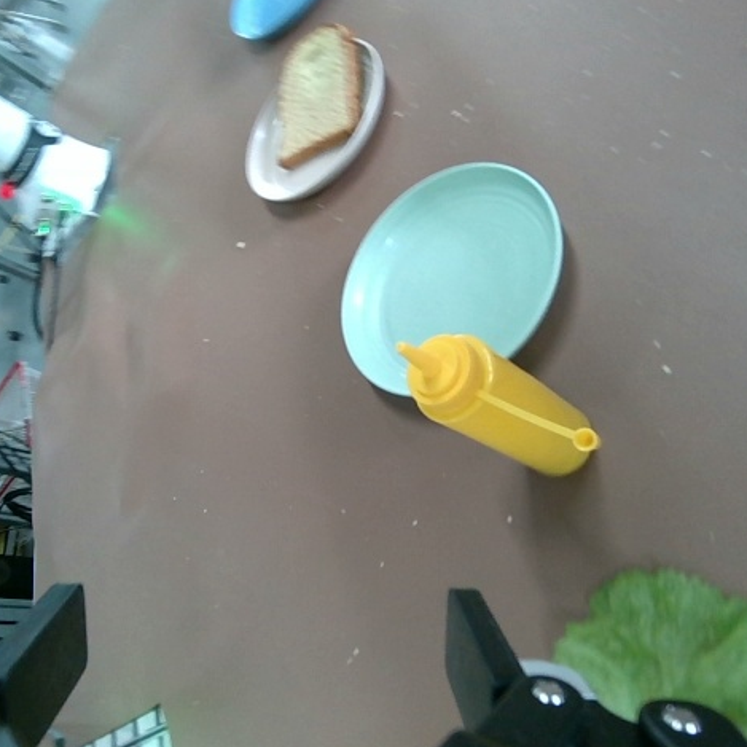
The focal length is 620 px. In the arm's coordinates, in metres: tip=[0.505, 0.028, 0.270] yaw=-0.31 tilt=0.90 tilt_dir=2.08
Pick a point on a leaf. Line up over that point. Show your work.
Leaf: pixel (661, 637)
Spot straight below the gripper: (619, 633)
Error right in the image ≈ 0.021 m
Error up in the image ≈ -0.004 m
Image right, in the arm's axes = (cos(yaw), sin(yaw)) = (cos(-0.31), sin(-0.31)) = (0.952, -0.305)
Image up, in the arm's axes = (-sin(yaw), cos(yaw)) = (0.305, 0.952)
Move = error right * image right + error up * image up = 0.021 * (0.952, -0.305) + (-0.004) * (0.305, 0.952) = (0.019, -0.010) m
Target = tip + move = (0.505, 0.028) + (0.019, -0.010) = (0.524, 0.018) m
Length of the move = sqrt(0.019^2 + (-0.010)^2) = 0.021 m
Lined up before moving (within 0.02 m)? 0.021 >= 0.02, so no
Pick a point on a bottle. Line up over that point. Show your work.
Bottle: pixel (462, 384)
Spot straight below the gripper: (619, 633)
Error right in the image ≈ -0.002 m
Error up in the image ≈ 0.107 m
Image right, in the arm's axes = (cos(yaw), sin(yaw)) = (cos(-0.31), sin(-0.31)) = (0.952, -0.305)
Image up, in the arm's axes = (-sin(yaw), cos(yaw)) = (0.305, 0.952)
Move = error right * image right + error up * image up = -0.002 * (0.952, -0.305) + 0.107 * (0.305, 0.952) = (0.031, 0.102) m
Target = tip + move = (0.505, 0.028) + (0.031, 0.102) = (0.536, 0.130) m
Length of the move = sqrt(0.031^2 + 0.102^2) = 0.107 m
Lined up before moving (within 0.02 m)? 0.107 >= 0.02, so no
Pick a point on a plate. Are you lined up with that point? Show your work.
Plate: pixel (462, 257)
Spot straight below the gripper: (619, 633)
Error right in the image ≈ -0.060 m
Error up in the image ≈ 0.290 m
Image right, in the arm's axes = (cos(yaw), sin(yaw)) = (cos(-0.31), sin(-0.31)) = (0.952, -0.305)
Image up, in the arm's axes = (-sin(yaw), cos(yaw)) = (0.305, 0.952)
Move = error right * image right + error up * image up = -0.060 * (0.952, -0.305) + 0.290 * (0.305, 0.952) = (0.031, 0.294) m
Target = tip + move = (0.505, 0.028) + (0.031, 0.294) = (0.536, 0.322) m
Length of the move = sqrt(0.031^2 + 0.294^2) = 0.296 m
Lined up (within 0.02 m)? 0.296 >= 0.02, so no
